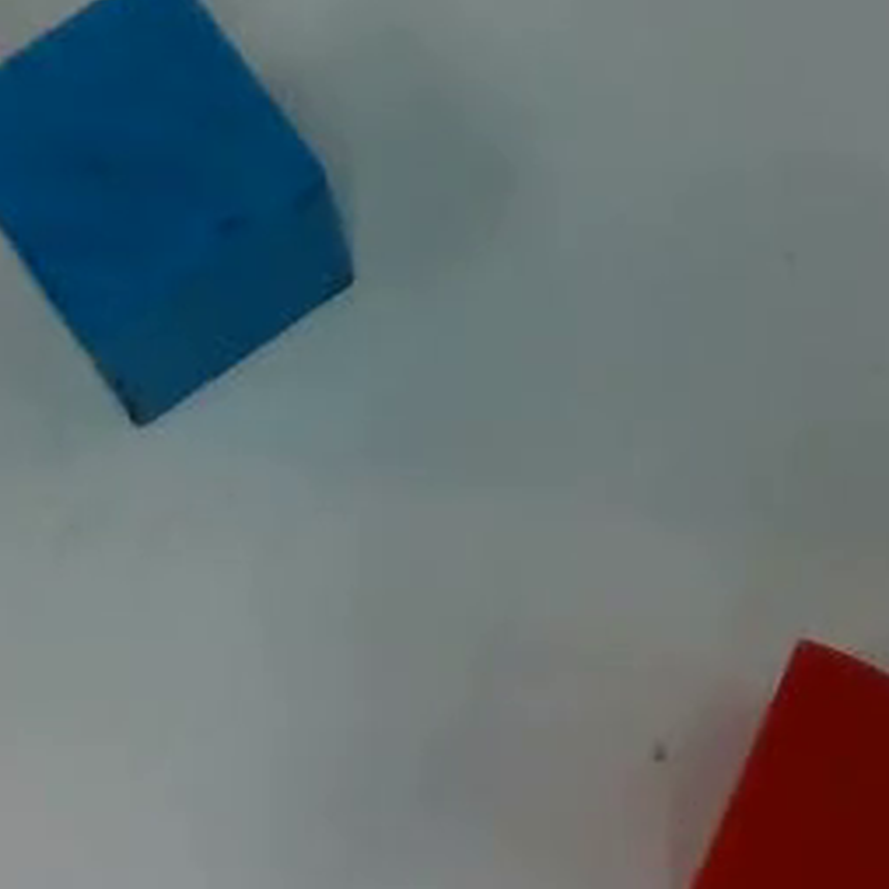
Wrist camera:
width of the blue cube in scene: 4.8 cm
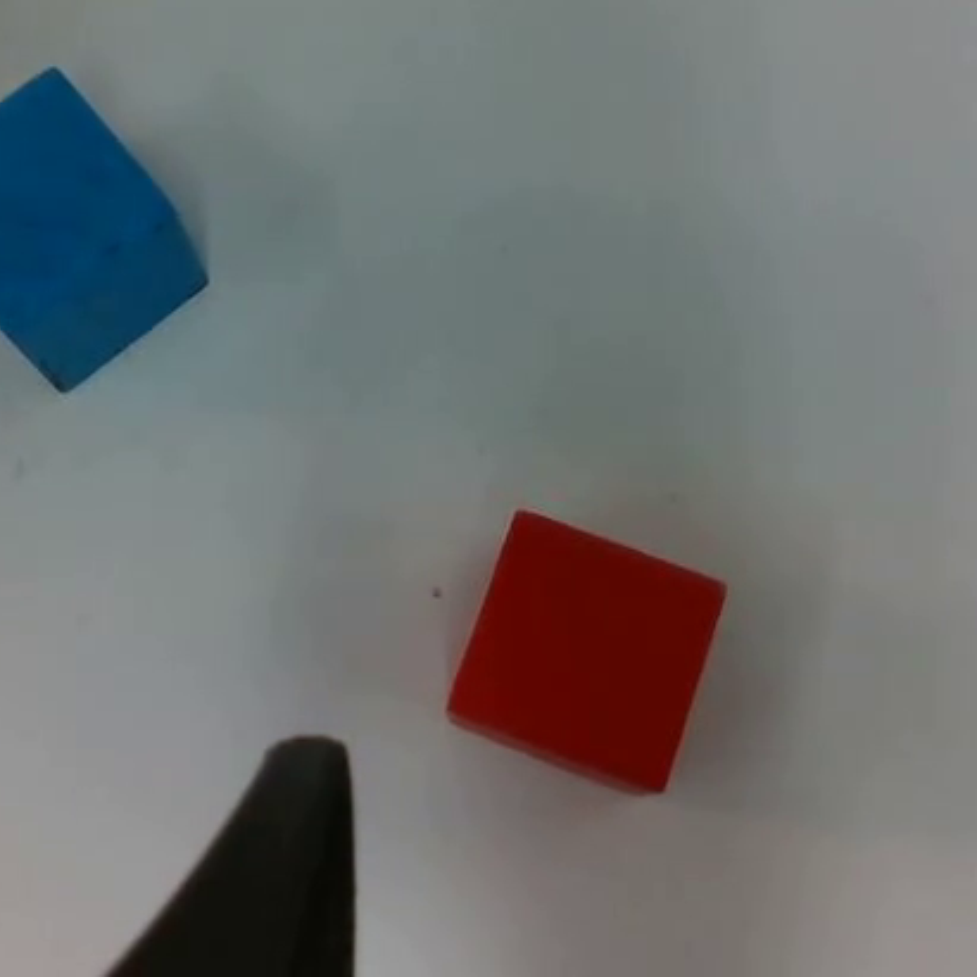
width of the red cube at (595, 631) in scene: 4.8 cm
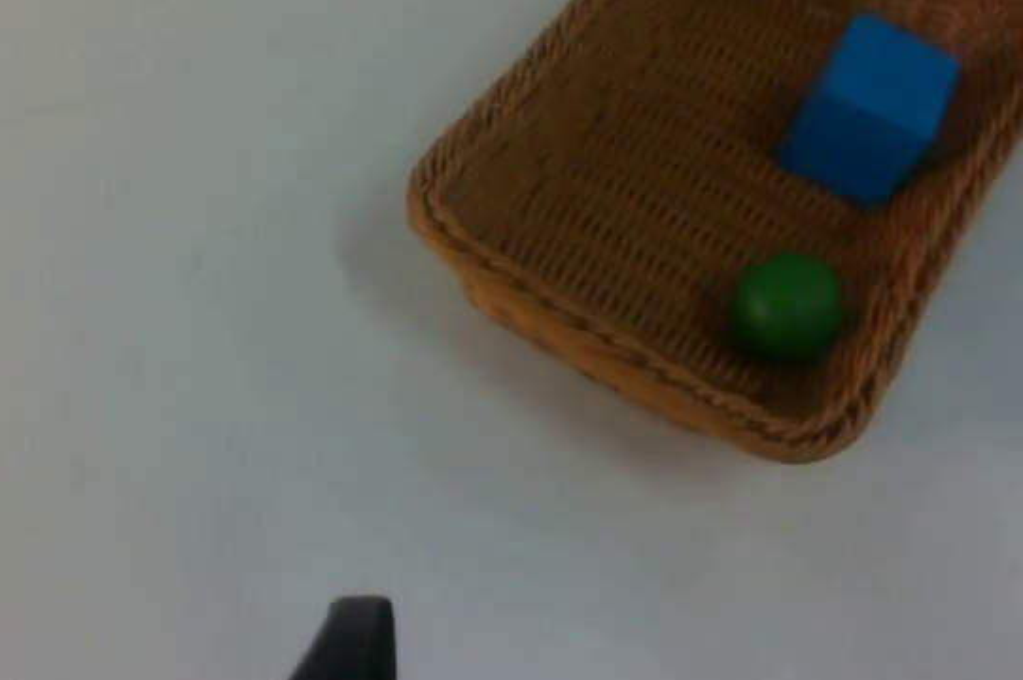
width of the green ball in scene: 4.1 cm
